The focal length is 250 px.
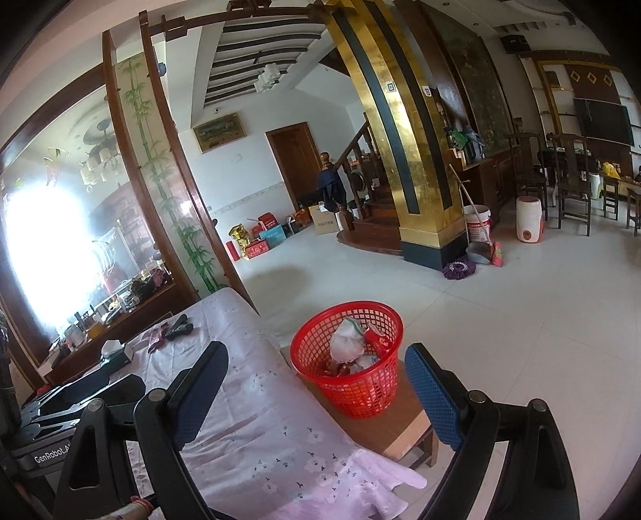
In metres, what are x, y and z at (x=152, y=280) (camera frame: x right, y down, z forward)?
(-0.826, 0.021, 1.044)

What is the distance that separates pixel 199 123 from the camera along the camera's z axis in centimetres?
363.1

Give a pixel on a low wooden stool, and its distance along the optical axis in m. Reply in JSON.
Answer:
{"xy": [384, 434], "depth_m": 0.391}

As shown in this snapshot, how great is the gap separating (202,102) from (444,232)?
4003 mm

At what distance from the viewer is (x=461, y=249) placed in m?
1.89

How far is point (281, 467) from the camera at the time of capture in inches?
9.79

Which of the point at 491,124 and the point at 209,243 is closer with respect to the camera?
the point at 209,243

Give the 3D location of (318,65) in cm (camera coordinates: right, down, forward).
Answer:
(5.4, -392.0, 331.9)

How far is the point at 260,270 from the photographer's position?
3.47 meters

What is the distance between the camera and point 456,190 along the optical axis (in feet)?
5.75

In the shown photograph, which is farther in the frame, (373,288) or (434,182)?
(373,288)

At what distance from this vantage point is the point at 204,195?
13.364ft

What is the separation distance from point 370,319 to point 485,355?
1.02 meters

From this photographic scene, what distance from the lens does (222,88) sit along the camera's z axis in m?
2.92

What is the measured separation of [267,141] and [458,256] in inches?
164.51

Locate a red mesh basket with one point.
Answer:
[353,396]

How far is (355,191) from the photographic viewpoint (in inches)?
124.57

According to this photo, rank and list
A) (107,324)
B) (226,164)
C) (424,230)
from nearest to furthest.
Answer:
(107,324) < (424,230) < (226,164)

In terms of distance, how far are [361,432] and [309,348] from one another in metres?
0.20
